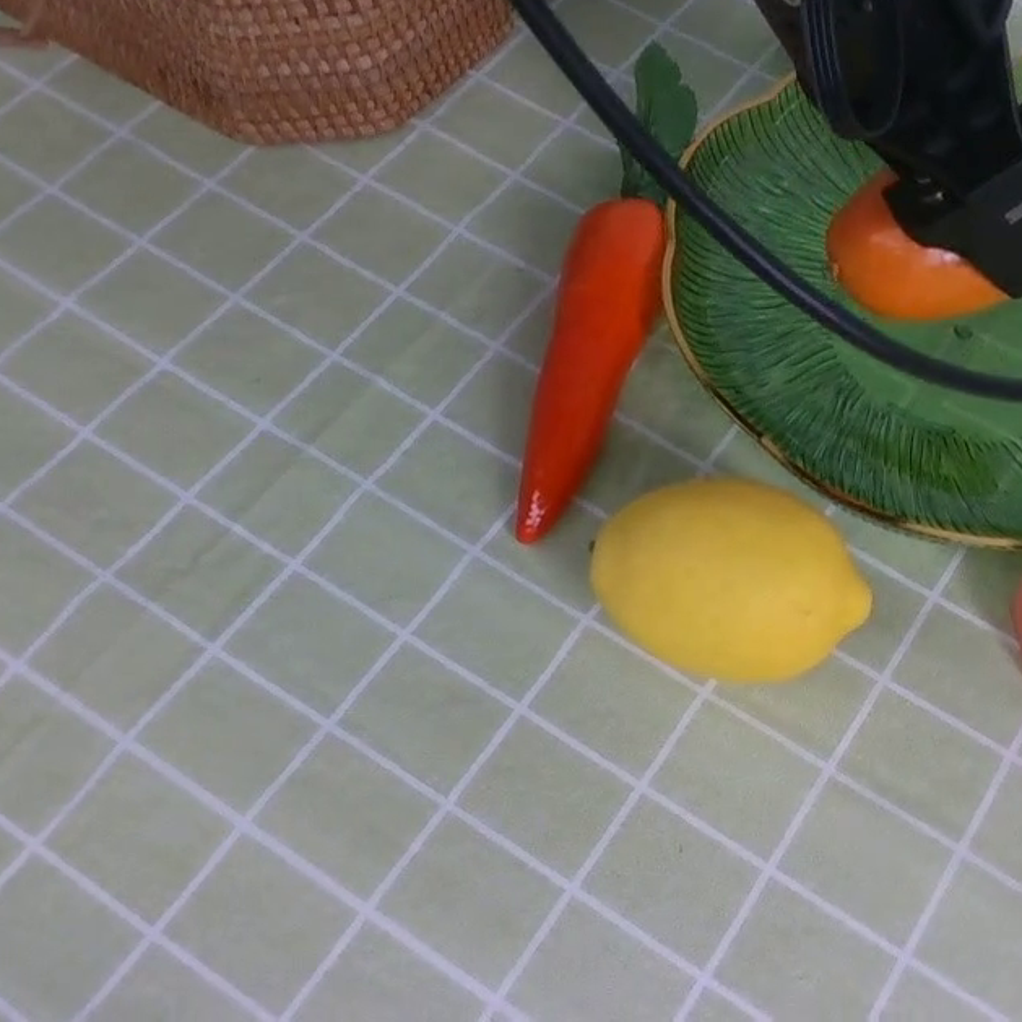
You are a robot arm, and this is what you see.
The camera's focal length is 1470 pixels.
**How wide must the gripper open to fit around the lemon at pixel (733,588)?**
approx. 0.076 meters

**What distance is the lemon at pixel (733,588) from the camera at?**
approx. 0.451 meters

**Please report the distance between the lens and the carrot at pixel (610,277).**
approx. 0.547 meters

